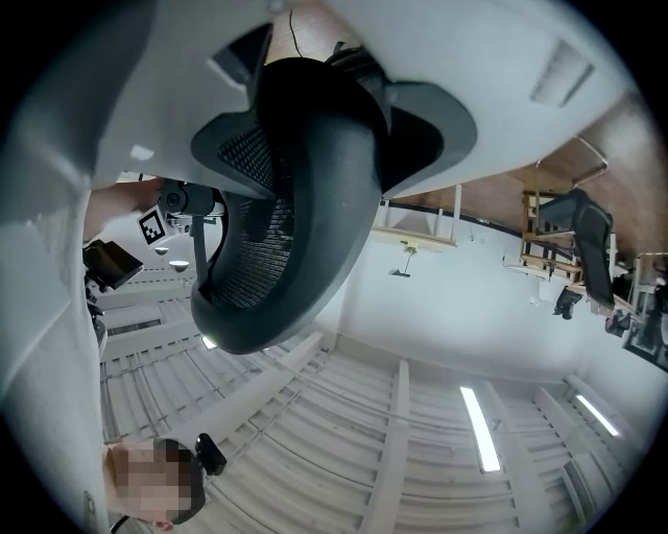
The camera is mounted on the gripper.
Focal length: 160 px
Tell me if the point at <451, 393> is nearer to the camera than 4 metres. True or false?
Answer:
True
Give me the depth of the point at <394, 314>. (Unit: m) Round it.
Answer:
2.5
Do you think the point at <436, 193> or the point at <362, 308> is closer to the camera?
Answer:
point at <436, 193>
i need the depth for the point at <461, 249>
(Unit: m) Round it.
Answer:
2.1
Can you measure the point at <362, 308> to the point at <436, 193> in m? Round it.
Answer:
2.2
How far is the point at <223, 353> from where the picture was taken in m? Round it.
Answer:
2.1
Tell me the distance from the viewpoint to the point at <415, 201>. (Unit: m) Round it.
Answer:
2.2
